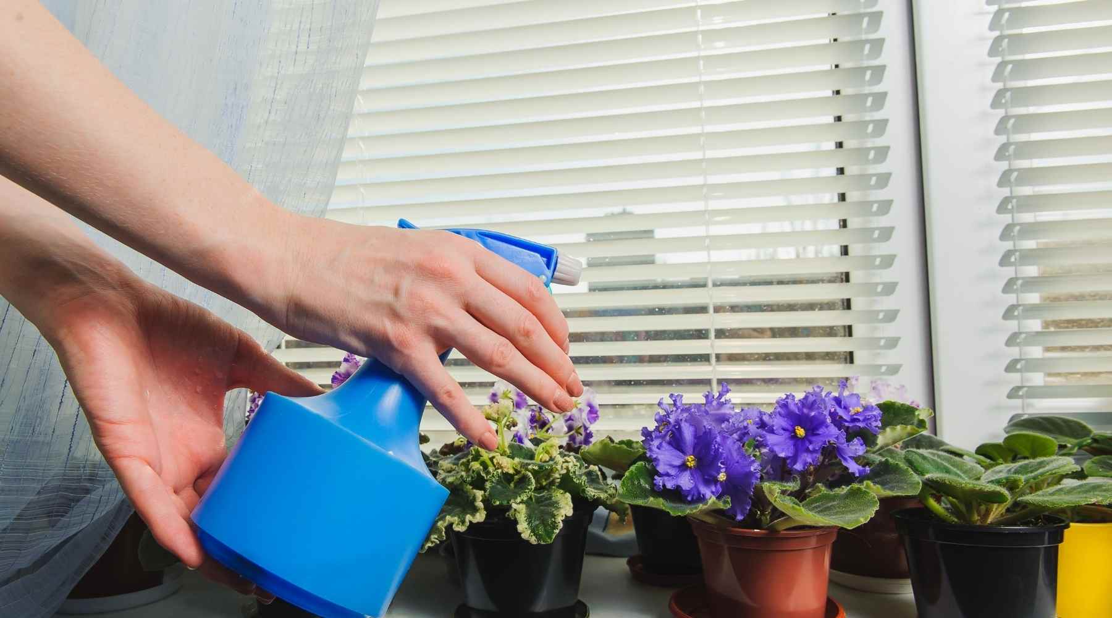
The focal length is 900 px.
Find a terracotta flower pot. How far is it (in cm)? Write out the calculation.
Position in the image: (874, 545)
Opposite edges: (847, 573), (917, 499)
Apparent size = √((917 − 847)² + (573 − 499)²) = 102 px
Real size ≈ 7.4 cm
Depth = focal length × real size / apparent size = 900 × 7.4 / 102 = 65.3 cm
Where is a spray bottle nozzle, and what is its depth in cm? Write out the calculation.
Position in the image: (522, 254)
Opposite edges: (398, 219), (581, 272)
Apparent size = √((581 − 398)² + (272 − 219)²) = 191 px
Real size ≈ 9.5 cm
Depth = focal length × real size / apparent size = 900 × 9.5 / 191 = 44.8 cm
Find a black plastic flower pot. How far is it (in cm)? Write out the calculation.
Position in the image: (665, 542)
Opposite edges: (631, 505), (695, 573)
Apparent size = √((695 − 631)² + (573 − 505)²) = 93 px
Real size ≈ 7.1 cm
Depth = focal length × real size / apparent size = 900 × 7.1 / 93 = 68.7 cm
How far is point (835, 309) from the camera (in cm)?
83.3
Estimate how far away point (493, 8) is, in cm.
90.1
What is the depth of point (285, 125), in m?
0.722
